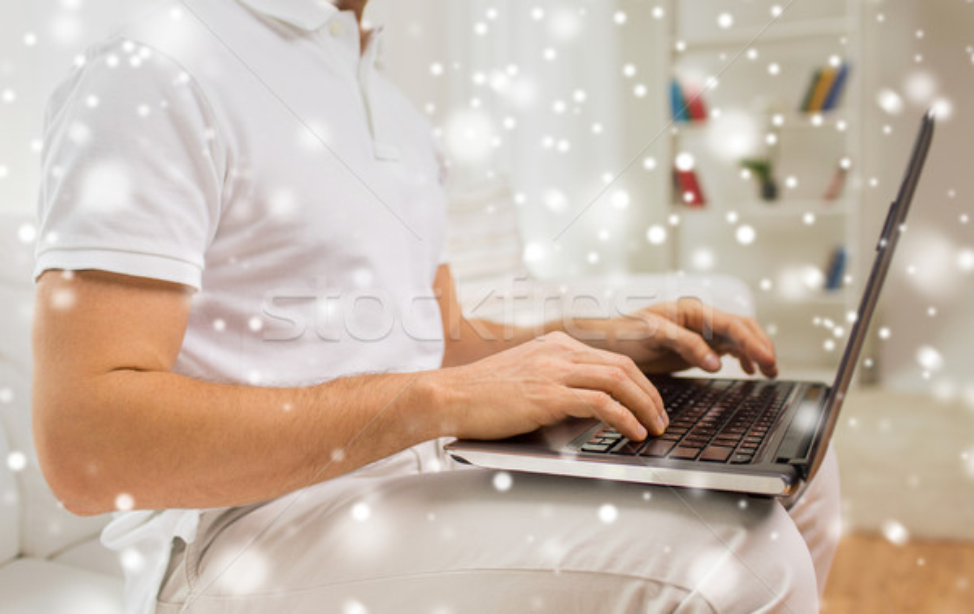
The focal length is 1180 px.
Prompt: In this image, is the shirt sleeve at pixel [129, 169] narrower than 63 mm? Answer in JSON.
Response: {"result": false}

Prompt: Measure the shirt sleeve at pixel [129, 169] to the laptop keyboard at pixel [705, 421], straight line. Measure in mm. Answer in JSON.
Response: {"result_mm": 443}

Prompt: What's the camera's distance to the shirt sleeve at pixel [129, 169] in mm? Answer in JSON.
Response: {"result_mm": 777}

